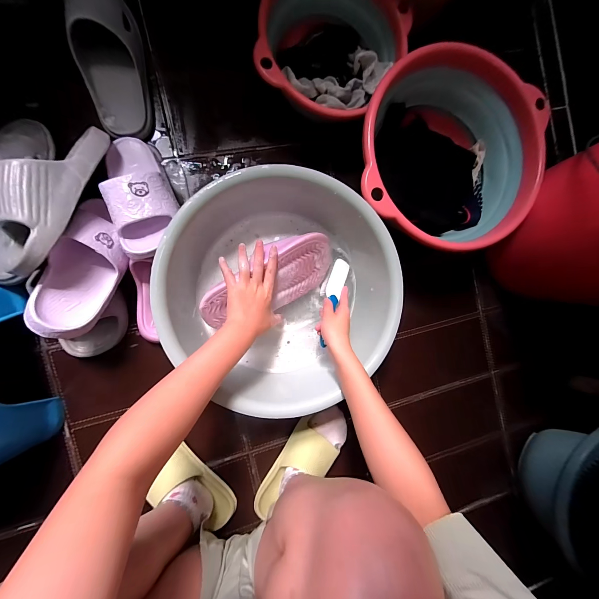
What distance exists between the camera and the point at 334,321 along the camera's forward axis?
44.7cm

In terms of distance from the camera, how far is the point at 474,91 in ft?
1.827

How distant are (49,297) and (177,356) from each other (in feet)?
0.665

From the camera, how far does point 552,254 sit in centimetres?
51.1

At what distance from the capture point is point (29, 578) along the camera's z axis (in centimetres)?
17.0

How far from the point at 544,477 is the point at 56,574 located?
2.877 ft

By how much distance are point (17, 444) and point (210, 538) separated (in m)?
0.337

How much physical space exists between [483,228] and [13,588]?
2.459ft

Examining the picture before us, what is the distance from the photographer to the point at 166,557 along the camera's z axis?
1.149ft

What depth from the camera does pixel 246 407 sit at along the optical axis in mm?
402

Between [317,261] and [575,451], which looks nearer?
[317,261]

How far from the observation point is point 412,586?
0.184m

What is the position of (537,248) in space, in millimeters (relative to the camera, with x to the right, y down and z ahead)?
(485, -103, 540)

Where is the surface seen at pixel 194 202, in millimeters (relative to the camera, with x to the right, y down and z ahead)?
(-151, -140, 383)

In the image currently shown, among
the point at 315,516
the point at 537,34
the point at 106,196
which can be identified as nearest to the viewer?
the point at 315,516

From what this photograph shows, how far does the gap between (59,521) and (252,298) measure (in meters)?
0.297

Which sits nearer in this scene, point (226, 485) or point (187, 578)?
point (187, 578)

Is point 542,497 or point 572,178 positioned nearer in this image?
point 572,178

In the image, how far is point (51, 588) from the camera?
0.550 feet

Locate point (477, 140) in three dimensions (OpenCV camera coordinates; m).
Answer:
(0.391, -0.348, 0.580)

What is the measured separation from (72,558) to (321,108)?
641mm

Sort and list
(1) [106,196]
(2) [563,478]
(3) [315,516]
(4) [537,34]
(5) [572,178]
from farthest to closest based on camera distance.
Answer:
(4) [537,34] > (2) [563,478] > (5) [572,178] > (1) [106,196] > (3) [315,516]

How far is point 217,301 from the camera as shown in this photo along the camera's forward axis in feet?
1.448
